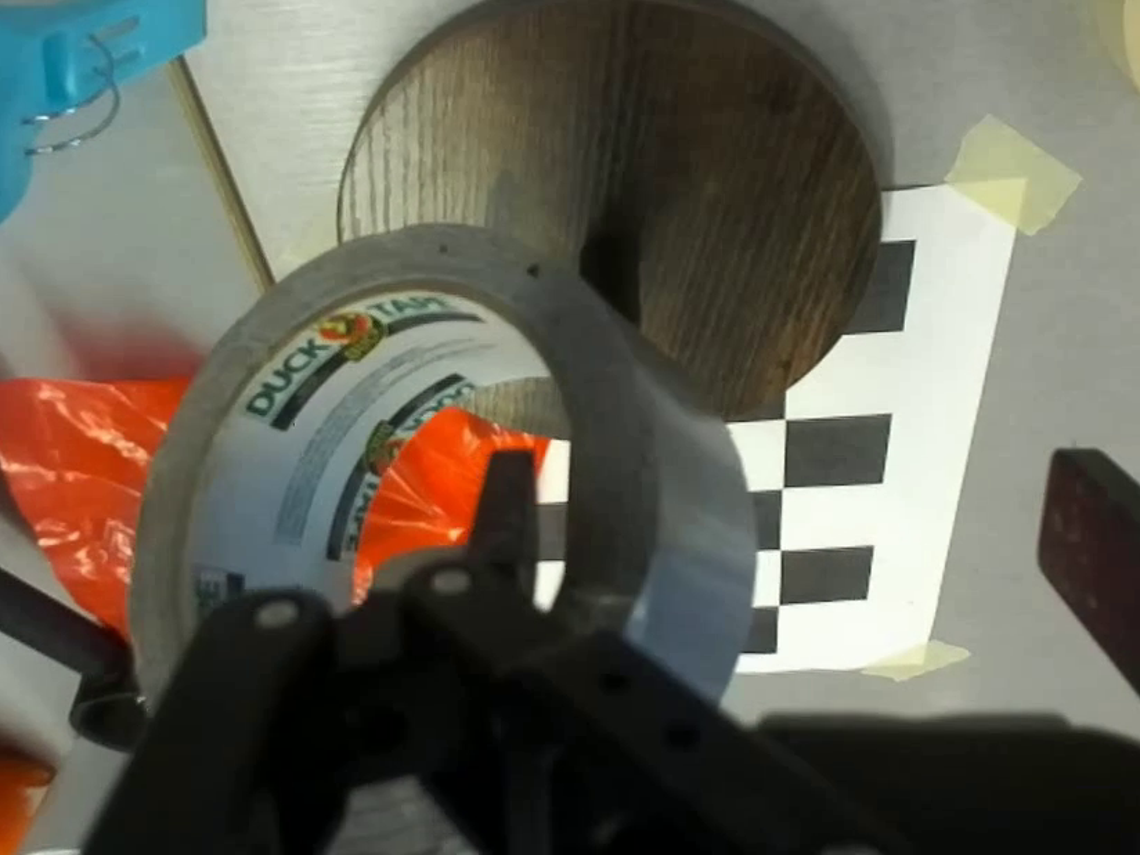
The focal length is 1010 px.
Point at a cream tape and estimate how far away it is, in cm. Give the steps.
Pixel: (1005, 175)
Edges: (989, 209), (1032, 144)
Size in the image = √((1032 - 989)² + (209 - 144)²) = 78 px
Physical size ≈ 2.4 cm
Depth = focal length × physical size / size in the image = 1010 × 2.4 / 78 = 31.1 cm
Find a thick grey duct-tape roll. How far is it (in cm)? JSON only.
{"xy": [426, 313], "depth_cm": 18.0}
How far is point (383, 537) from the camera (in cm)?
40.4
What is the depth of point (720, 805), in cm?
7.6
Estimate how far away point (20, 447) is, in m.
0.350
